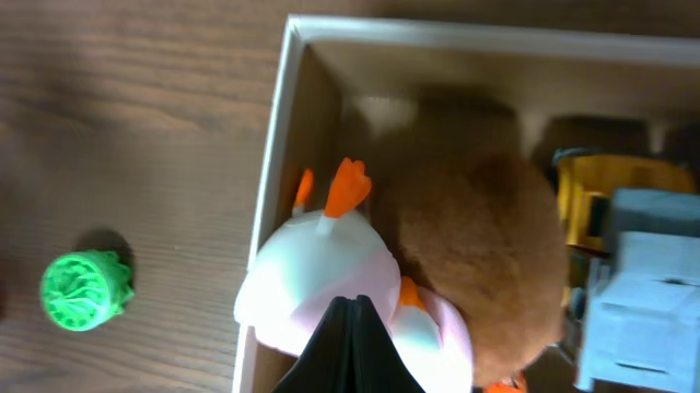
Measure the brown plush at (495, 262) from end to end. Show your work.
Physical size ≈ 8.0 cm
Opposite edges: (437, 164), (545, 346)
Size in pixels = √((545 - 437)² + (346 - 164)²) = 212 px
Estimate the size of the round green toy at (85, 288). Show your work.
Physical size ≈ 5.1 cm
Opposite edges: (82, 251), (90, 329)
Size in pixels = √((90 - 82)² + (329 - 251)²) = 78 px
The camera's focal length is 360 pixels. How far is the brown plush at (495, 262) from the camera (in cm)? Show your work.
Distance = focal length · physical size / size in pixels = 360 · 8.0 / 212 = 13.6 cm
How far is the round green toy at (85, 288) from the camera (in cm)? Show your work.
Distance = focal length · physical size / size in pixels = 360 · 5.1 / 78 = 23.5 cm
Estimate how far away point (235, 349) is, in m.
0.238
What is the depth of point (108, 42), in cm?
25.0
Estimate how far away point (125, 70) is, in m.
0.248
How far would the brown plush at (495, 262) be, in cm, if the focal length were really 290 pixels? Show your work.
Distance = focal length · physical size / size in pixels = 290 · 8.0 / 212 = 10.9 cm
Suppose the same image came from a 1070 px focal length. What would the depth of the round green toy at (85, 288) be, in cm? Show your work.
Distance = focal length · physical size / size in pixels = 1070 · 5.1 / 78 = 70.0 cm
